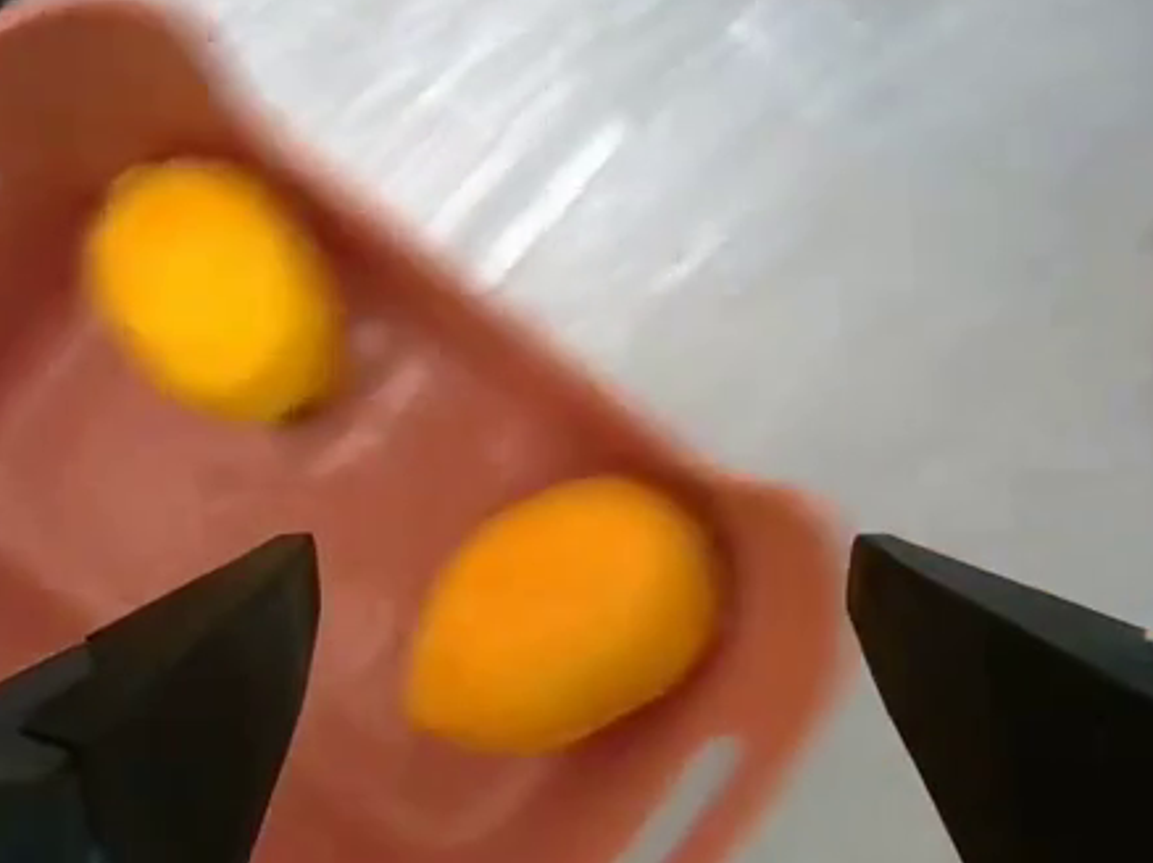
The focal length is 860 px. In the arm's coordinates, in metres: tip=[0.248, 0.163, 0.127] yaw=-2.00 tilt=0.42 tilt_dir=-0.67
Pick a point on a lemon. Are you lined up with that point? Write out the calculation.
Lemon: at (564, 630)
Going straight down, the gripper lands at: (518, 548)
Gap right in the picture ≈ 0.009 m
Gap up in the picture ≈ -0.017 m
Picture right, in the arm's axes = (cos(yaw), sin(yaw)) = (cos(-2.00), sin(-2.00)) = (-0.416, -0.909)
Picture up, in the arm's axes = (-sin(yaw), cos(yaw)) = (0.909, -0.416)
Move = gap right × picture right + gap up × picture up = 0.009 × (-0.416, -0.909) + (-0.017) × (0.909, -0.416) = (-0.019, -0.001) m
Target = tip + move = (0.248, 0.163) + (-0.019, -0.001) = (0.229, 0.162) m
Distance to move = √((-0.019)² + (-0.001)²) = 0.019 m
Lined up (within 0.02 m)? 0.019 < 0.02, so yes
